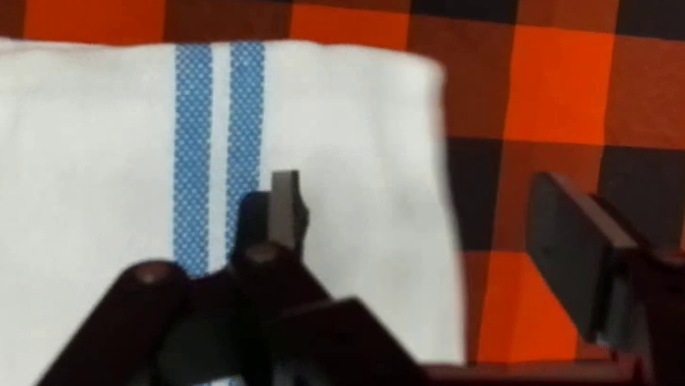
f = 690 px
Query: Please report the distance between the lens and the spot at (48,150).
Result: 193 mm.
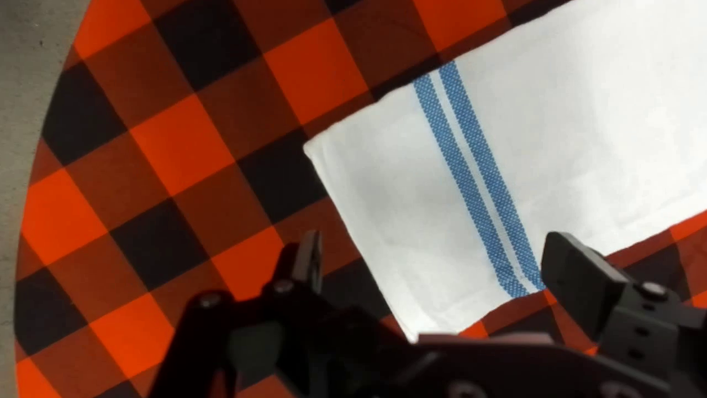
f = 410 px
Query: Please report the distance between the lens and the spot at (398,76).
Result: 216 mm.
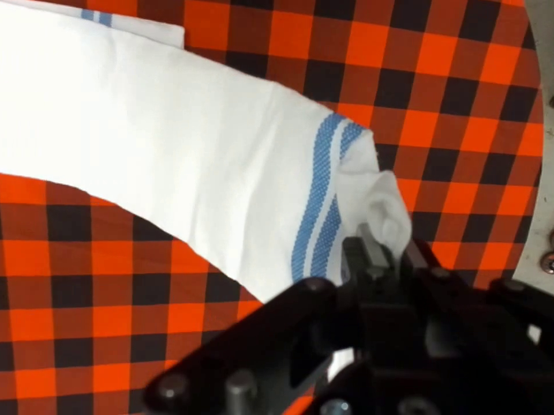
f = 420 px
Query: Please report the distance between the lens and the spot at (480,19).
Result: 434 mm.
